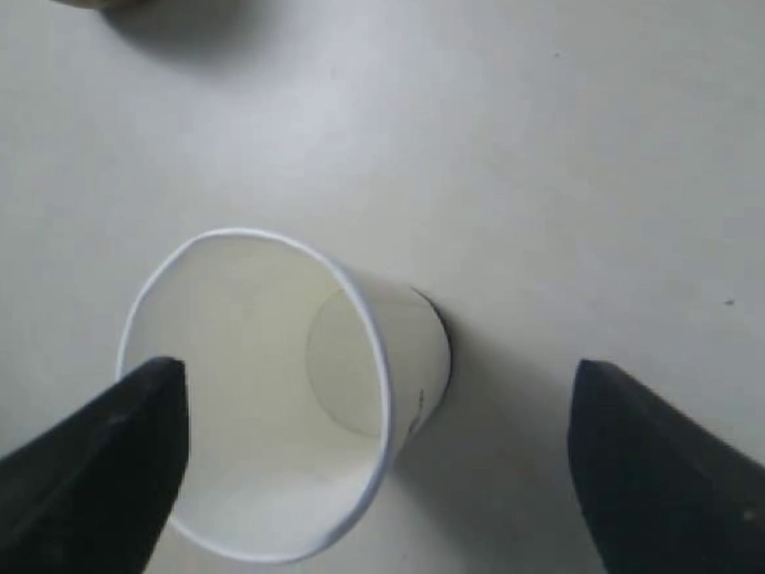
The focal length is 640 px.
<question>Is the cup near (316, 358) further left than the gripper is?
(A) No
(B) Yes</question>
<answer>(B) Yes</answer>
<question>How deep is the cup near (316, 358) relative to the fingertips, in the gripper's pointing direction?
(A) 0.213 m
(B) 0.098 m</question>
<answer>(B) 0.098 m</answer>
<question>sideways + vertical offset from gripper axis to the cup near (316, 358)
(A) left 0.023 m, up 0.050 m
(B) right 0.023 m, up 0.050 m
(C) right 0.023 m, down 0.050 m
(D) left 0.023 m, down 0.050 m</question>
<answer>(D) left 0.023 m, down 0.050 m</answer>
